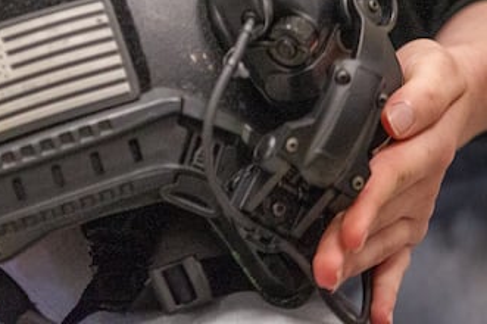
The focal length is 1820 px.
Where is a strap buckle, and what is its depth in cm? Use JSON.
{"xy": [181, 284], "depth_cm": 77.1}
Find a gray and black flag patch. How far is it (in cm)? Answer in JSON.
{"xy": [28, 74], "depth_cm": 71.5}
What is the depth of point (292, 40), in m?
0.713
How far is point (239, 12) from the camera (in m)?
0.720
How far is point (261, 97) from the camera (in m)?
0.733
